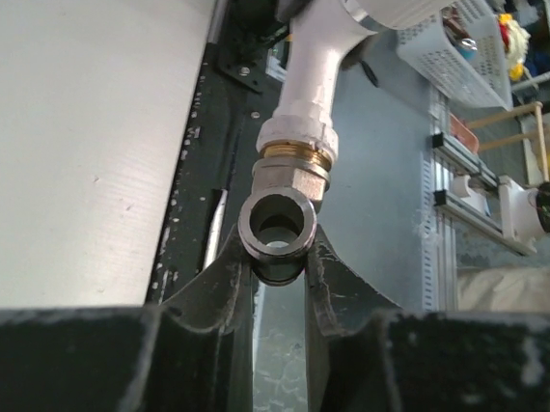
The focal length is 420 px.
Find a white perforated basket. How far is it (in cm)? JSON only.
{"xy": [473, 81], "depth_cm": 82.6}
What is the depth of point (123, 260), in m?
0.36
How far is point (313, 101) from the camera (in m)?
0.14
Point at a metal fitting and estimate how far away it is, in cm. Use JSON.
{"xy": [277, 214], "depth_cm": 11.8}
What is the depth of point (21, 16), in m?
0.35
